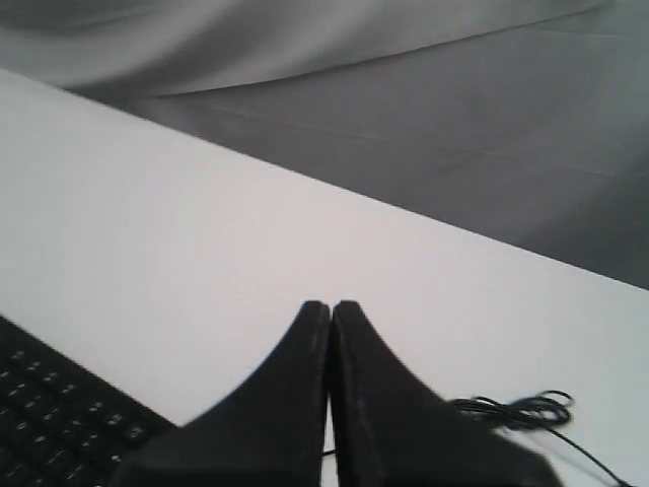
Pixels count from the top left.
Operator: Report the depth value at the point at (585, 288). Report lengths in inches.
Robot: The estimated depth of the point at (585, 288) from the camera is 20.9 inches.
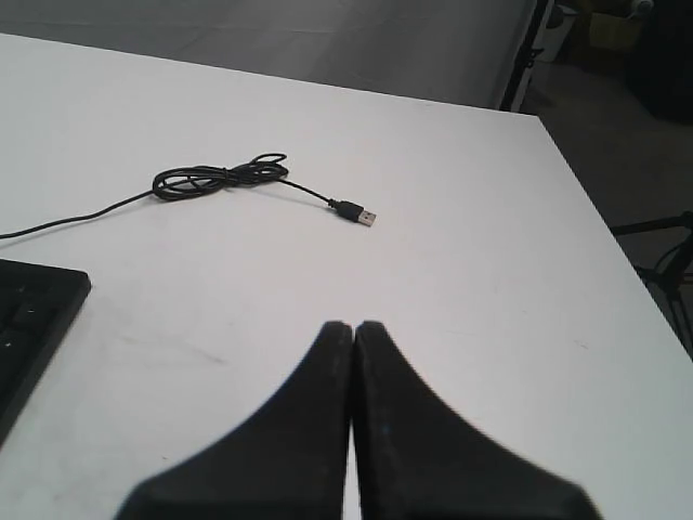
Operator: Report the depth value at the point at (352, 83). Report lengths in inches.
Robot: The estimated depth of the point at (352, 83) from the camera is 41.0 inches.
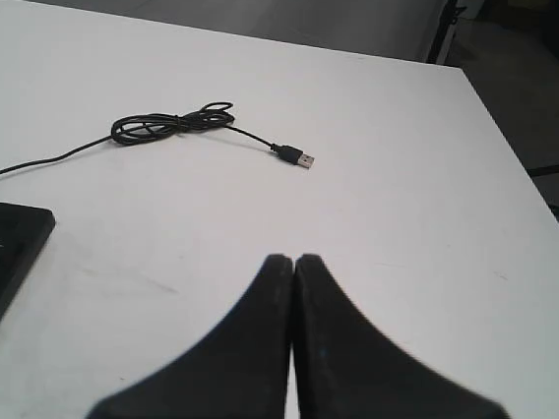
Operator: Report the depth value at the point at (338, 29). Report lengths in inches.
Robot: The estimated depth of the point at (338, 29) from the camera is 39.9 inches.
